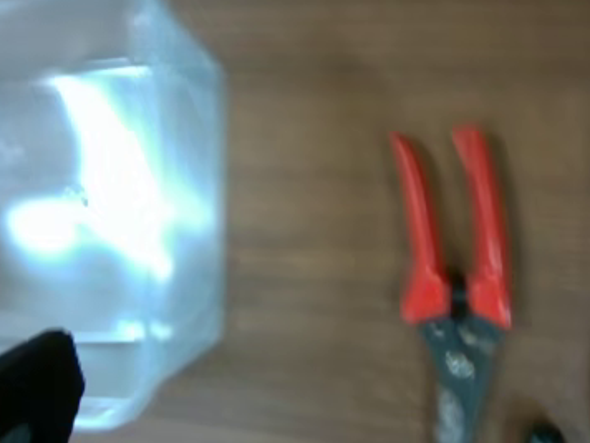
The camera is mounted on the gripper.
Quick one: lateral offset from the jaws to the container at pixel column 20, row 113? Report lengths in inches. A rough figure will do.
Roughly 8 in left for the container at pixel column 20, row 113.

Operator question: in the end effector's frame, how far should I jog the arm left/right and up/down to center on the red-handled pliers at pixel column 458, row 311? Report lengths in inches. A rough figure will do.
To line the gripper up with the red-handled pliers at pixel column 458, row 311 in its own frame, it should move 2 in right and 4 in down.

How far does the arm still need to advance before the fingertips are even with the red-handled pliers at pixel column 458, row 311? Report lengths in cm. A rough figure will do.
Roughly 13 cm.

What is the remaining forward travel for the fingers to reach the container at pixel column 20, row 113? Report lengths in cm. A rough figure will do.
The container at pixel column 20, row 113: 23 cm.

